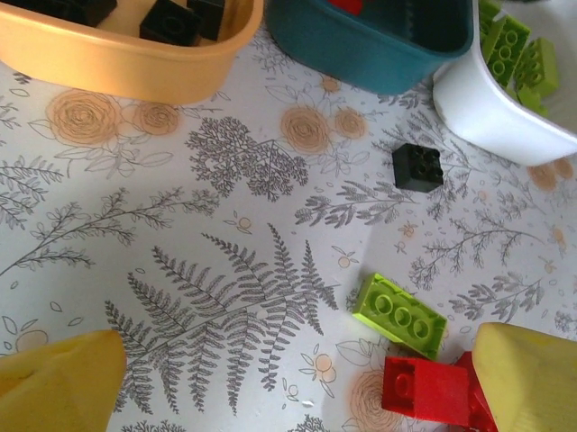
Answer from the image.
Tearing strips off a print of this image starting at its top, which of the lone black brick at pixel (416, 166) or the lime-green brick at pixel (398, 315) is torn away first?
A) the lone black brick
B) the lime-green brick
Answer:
A
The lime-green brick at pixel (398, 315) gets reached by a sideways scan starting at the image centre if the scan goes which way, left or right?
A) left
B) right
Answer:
B
